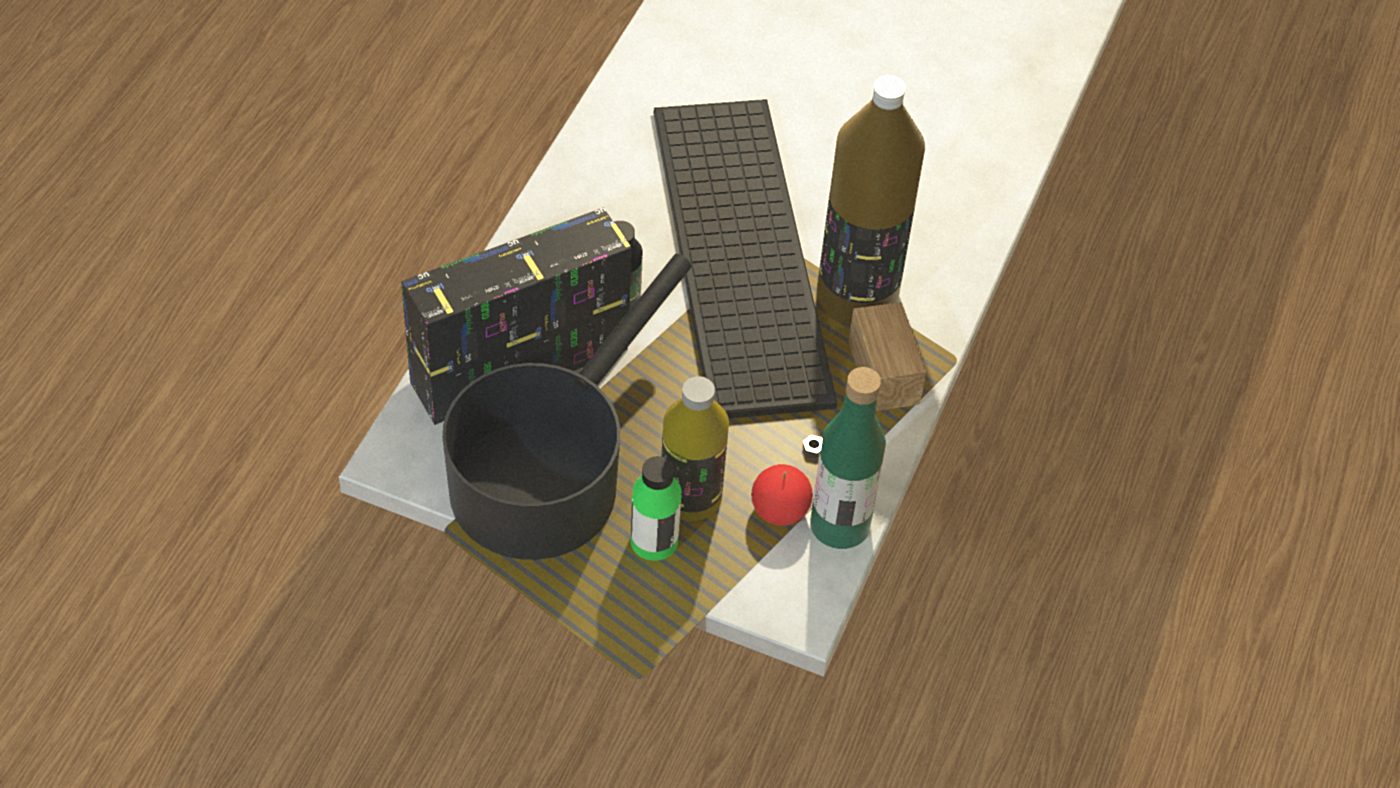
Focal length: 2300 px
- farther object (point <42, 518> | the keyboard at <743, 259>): Point <42, 518>
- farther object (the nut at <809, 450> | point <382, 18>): Point <382, 18>
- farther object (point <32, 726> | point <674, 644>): Point <32, 726>
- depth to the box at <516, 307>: 224 cm
